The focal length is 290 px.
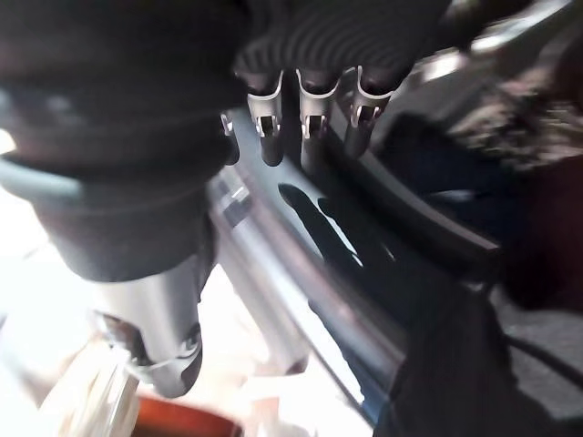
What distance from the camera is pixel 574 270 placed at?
0.505 feet

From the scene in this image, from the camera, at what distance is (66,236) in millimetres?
61

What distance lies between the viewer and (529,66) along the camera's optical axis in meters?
0.18

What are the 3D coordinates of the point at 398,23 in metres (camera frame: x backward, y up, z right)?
(-0.060, 0.044, 0.025)

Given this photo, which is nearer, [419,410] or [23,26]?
[23,26]

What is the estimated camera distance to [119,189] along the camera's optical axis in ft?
0.18

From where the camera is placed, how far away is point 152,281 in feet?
0.24

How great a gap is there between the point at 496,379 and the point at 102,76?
0.609 ft

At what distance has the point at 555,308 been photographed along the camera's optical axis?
0.15 metres

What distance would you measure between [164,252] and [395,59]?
7.3 centimetres

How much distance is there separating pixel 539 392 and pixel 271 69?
0.595ft

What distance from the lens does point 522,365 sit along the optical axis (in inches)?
5.63

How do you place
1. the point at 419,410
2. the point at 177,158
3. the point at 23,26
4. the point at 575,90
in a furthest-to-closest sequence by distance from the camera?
the point at 575,90 > the point at 419,410 > the point at 177,158 > the point at 23,26

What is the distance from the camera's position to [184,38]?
0.05 meters

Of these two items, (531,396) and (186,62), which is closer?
(186,62)

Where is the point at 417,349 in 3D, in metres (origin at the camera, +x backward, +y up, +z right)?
(-0.137, -0.056, 0.067)

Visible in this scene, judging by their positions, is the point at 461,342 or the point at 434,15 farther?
the point at 461,342

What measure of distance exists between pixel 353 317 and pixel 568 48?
206mm

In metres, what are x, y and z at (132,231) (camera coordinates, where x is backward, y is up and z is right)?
(-0.064, 0.000, -0.032)

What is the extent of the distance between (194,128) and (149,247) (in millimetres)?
30

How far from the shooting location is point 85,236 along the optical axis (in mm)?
61

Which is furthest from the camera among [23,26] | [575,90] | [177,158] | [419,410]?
[575,90]

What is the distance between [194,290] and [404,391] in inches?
4.17
